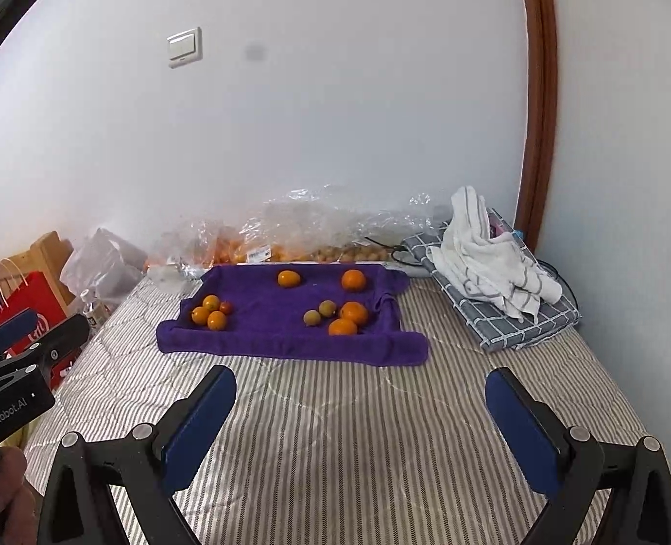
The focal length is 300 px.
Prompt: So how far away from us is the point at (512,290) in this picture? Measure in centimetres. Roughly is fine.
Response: Its depth is about 42 cm.

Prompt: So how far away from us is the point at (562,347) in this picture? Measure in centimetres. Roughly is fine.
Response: Its depth is about 37 cm.

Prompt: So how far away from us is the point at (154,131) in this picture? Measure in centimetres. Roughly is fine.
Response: Its depth is about 58 cm.

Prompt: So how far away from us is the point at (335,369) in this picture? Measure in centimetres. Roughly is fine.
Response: Its depth is about 38 cm.

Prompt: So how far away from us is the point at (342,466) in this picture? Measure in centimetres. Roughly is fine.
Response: Its depth is about 26 cm.

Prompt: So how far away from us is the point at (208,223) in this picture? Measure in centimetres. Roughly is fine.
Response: Its depth is about 66 cm.

